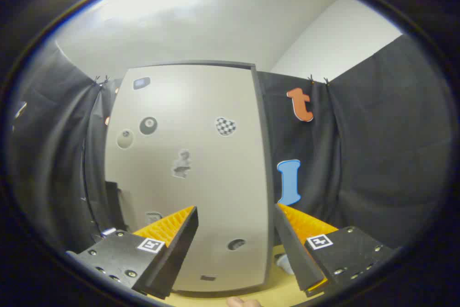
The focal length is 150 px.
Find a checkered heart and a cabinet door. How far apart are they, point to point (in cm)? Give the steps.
Checkered heart: at (225, 126), depth ≈ 35.7 cm
Cabinet door: at (196, 183), depth ≈ 30.2 cm
Difference in the image plane ≈ 15.6 cm
Depth difference = 35.7 − 30.2 = 5.5 cm
Straight-line distance = √(difference in the image plane² + depth difference²) = √(15.6² + 5.5²) = 16.5 cm
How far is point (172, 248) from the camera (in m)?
0.069
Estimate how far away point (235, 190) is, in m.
0.320
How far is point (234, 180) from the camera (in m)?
0.327
